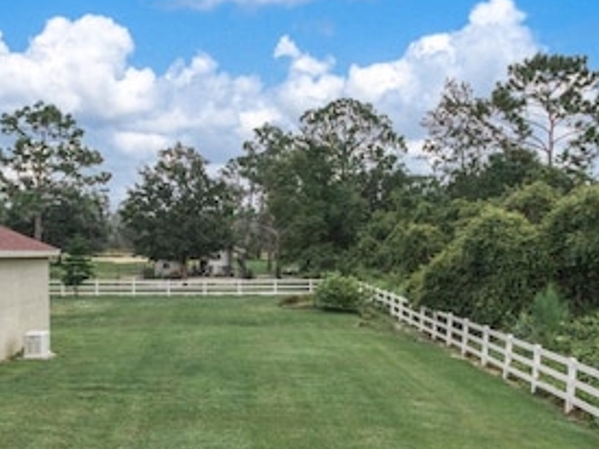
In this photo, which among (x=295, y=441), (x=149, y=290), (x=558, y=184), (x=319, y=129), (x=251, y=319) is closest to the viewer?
(x=295, y=441)

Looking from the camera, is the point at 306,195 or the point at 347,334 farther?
the point at 306,195

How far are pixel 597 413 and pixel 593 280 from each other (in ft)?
34.7

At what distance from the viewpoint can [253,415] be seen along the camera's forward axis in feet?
42.1

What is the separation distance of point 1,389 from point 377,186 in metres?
50.1

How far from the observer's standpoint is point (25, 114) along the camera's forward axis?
6641 centimetres

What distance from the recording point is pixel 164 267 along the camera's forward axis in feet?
223

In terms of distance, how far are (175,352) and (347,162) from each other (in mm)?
44757

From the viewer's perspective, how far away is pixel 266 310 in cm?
3523

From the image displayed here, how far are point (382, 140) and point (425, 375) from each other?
159 feet

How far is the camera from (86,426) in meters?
11.7

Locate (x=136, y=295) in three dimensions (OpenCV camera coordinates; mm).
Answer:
(-8718, 3796, 43148)

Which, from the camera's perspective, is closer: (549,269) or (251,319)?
(549,269)

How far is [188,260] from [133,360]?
1774 inches

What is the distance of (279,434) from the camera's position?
11.5 m

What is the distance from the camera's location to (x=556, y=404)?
15638mm

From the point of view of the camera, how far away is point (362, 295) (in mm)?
36479

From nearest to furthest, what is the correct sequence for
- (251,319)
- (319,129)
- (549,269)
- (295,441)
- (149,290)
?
(295,441) → (549,269) → (251,319) → (149,290) → (319,129)

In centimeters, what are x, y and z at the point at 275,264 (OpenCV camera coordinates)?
(-200, 333, 6660)

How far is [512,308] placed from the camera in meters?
23.3

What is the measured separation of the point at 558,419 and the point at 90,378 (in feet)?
29.1

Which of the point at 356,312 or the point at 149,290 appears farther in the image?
the point at 149,290

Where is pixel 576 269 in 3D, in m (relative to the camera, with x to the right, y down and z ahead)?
(7.70, 1.28, 23.33)
